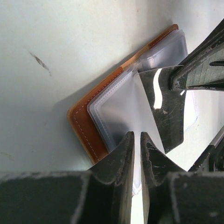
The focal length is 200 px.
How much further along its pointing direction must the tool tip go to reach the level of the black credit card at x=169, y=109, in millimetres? For the fingertips to be even with the black credit card at x=169, y=109, the arm must advance 38 millimetres.
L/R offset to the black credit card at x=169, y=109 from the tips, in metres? To be in line with the black credit card at x=169, y=109, the fingertips should slide 0.030 metres to the right.
